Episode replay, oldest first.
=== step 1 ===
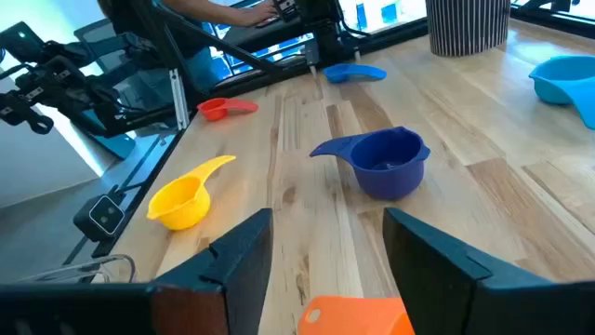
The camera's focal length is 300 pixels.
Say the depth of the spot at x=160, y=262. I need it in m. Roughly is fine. The camera is 0.35 m from the spot at x=160, y=262.
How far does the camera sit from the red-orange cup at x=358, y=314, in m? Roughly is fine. Somewhere near 0.18 m.
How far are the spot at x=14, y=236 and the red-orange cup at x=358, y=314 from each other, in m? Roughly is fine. Around 3.45 m, point to point.
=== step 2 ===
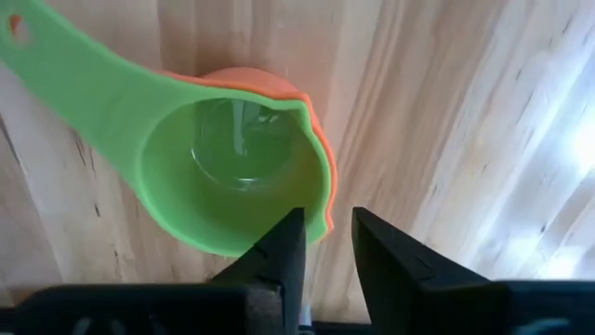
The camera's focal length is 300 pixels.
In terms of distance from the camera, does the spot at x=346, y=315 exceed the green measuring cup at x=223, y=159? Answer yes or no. Yes
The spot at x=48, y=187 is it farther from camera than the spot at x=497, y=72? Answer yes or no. Yes
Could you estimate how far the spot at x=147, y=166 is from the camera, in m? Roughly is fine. Around 0.12 m.
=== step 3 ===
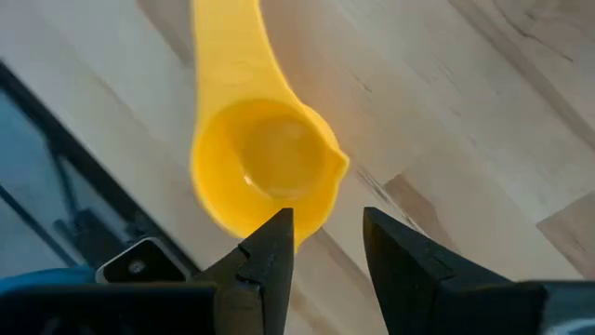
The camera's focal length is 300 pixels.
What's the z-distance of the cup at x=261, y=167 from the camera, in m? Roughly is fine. Roughly 0.17 m from the viewpoint.
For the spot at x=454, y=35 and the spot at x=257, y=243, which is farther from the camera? I think the spot at x=454, y=35.
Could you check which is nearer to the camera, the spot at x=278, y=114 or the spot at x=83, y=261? Looks like the spot at x=278, y=114.
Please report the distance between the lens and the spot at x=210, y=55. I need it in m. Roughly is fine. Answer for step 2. Around 0.15 m.
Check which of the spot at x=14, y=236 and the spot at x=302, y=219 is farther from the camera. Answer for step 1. The spot at x=14, y=236, I'd say.
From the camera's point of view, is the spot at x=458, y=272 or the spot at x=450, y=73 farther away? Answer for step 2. The spot at x=450, y=73 is farther.
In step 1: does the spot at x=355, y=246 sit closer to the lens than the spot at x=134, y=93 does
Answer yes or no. Yes
